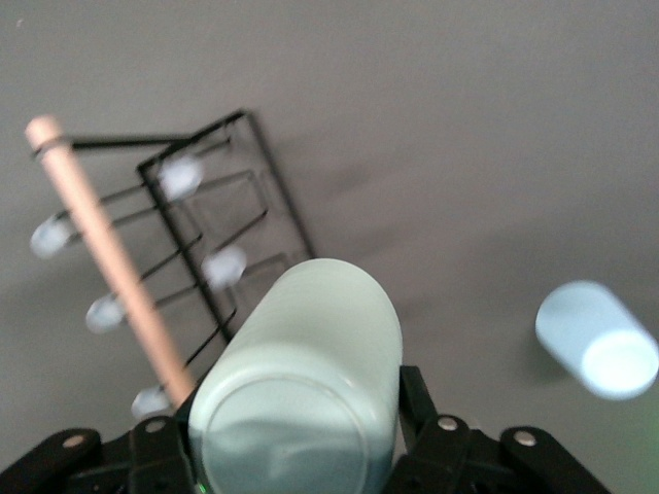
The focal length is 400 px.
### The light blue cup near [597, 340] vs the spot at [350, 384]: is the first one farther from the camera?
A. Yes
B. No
A

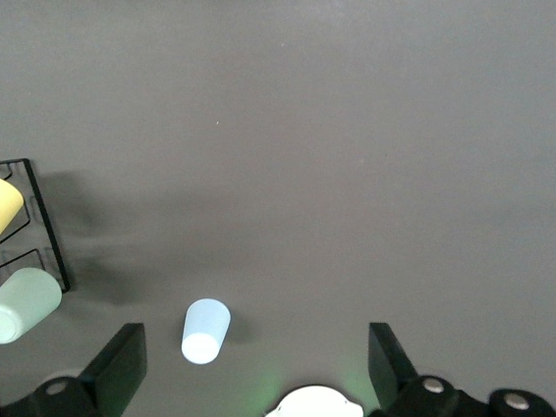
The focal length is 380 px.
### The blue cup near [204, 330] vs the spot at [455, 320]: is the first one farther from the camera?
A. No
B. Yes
A

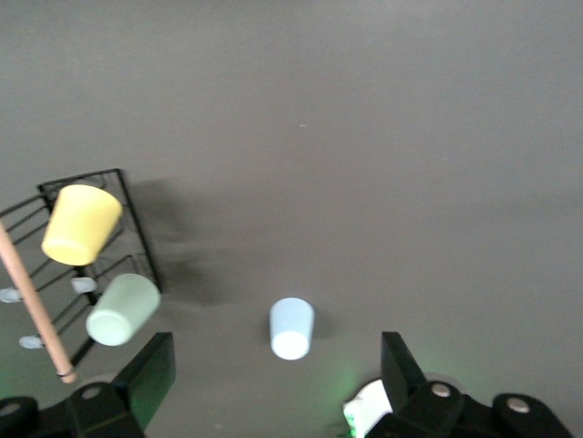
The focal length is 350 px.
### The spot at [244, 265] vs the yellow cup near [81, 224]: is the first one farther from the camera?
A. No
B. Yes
B

